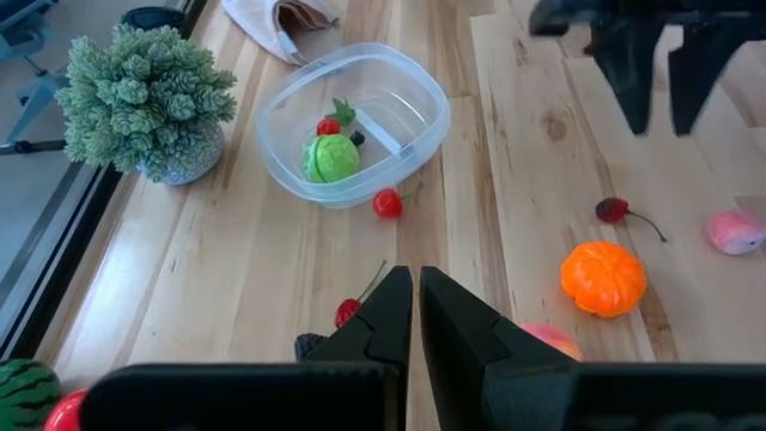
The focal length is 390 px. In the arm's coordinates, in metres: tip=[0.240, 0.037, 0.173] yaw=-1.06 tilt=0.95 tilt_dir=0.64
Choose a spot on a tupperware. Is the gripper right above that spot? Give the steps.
Tupperware: pixel (353, 120)
Going straight down, the gripper lands at: (451, 399)
Gap right in the image: about -0.080 m
Gap up in the image: about 0.281 m
Image right, in the arm's axes = (cos(yaw), sin(yaw)) = (cos(-1.06), sin(-1.06)) = (0.489, -0.872)
Image up, in the arm's axes = (-sin(yaw), cos(yaw)) = (0.872, 0.489)
Move = gap right * image right + gap up * image up = -0.080 * (0.489, -0.872) + 0.281 * (0.872, 0.489) = (0.206, 0.207) m
Target = tip + move = (0.240, 0.037) + (0.206, 0.207) = (0.446, 0.244) m
Length of the move = sqrt(0.206^2 + 0.207^2) = 0.292 m
Lined up (within 0.02 m)? 0.292 >= 0.02, so no
